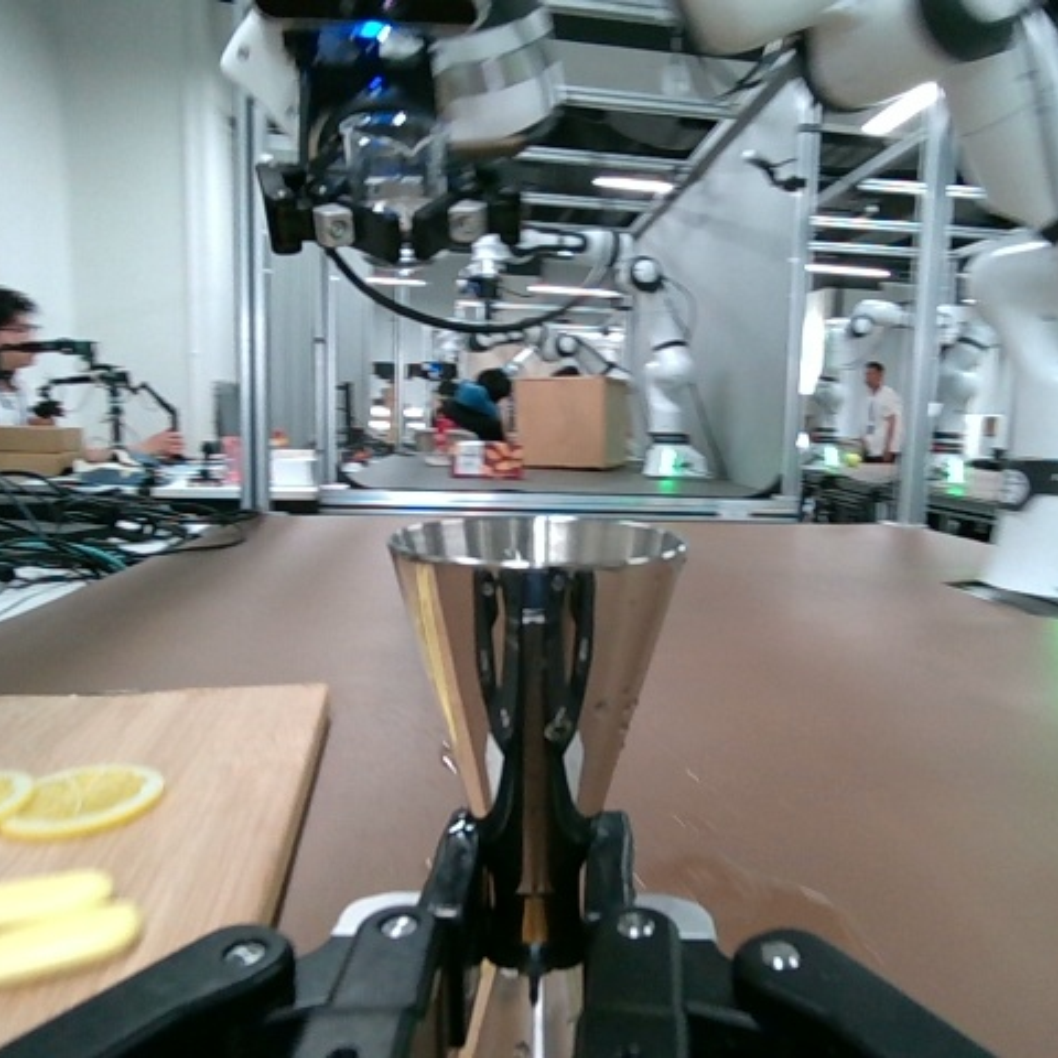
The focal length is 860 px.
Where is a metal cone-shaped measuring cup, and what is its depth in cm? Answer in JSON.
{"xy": [536, 611], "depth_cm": 12.2}
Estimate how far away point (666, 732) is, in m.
0.490
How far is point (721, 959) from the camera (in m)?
0.119
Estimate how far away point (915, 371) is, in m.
1.564
